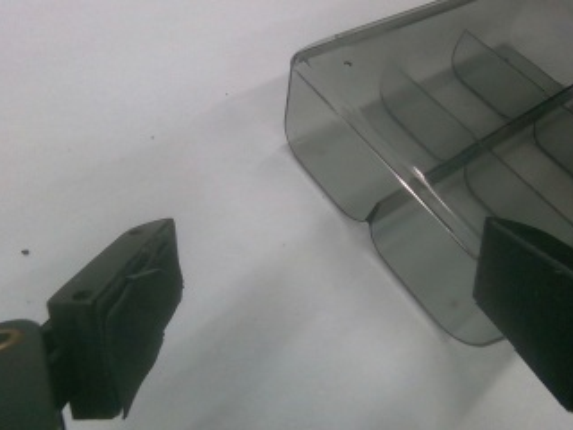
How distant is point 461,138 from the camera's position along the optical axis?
0.173m

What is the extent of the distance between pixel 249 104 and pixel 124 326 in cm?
14.8

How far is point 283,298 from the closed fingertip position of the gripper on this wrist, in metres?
0.042

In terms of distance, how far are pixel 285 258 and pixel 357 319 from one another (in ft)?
0.118

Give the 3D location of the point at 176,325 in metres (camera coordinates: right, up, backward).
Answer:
(-0.039, -0.039, -0.137)

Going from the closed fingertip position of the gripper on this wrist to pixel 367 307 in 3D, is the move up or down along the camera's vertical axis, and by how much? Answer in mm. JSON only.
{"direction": "down", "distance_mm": 28}

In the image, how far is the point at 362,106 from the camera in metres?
0.201

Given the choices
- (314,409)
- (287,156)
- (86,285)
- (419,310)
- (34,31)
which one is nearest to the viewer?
(86,285)

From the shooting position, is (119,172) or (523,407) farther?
(119,172)

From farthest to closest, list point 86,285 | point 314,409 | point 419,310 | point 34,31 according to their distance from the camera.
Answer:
point 34,31
point 419,310
point 314,409
point 86,285

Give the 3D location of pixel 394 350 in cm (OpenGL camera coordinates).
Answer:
(4.0, -4.9, -14.1)

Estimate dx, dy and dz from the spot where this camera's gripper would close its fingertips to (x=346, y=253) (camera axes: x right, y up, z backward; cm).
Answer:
(1.4, -0.8, -4.6)

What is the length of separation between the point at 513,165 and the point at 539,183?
1.5 cm

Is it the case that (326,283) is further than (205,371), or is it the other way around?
(326,283)

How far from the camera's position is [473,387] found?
0.138 m

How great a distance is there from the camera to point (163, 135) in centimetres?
17.9

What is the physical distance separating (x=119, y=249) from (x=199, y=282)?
0.070 m

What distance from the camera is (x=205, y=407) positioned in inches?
4.91

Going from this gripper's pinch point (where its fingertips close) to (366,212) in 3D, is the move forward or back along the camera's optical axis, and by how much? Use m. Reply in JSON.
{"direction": "forward", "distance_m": 0.040}

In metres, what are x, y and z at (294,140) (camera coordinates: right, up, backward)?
(0.004, 0.033, -0.174)

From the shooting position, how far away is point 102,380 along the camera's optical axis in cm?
6.4

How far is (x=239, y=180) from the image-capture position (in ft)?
0.562

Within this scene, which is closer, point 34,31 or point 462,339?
point 462,339

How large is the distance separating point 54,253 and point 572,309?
0.157 meters

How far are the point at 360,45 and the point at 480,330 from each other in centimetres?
12.2

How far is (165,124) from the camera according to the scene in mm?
182

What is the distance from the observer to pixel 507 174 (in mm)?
190
